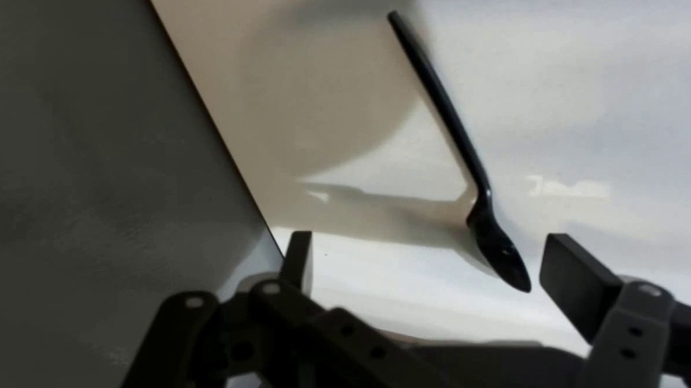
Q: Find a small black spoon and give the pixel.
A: column 448, row 114
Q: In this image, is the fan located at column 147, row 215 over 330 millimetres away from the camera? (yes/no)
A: I can't answer that: there isn't a fan in the photo.
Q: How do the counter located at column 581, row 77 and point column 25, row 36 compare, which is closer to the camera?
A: The counter located at column 581, row 77.
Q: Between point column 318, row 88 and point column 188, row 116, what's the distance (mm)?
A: 81 millimetres.
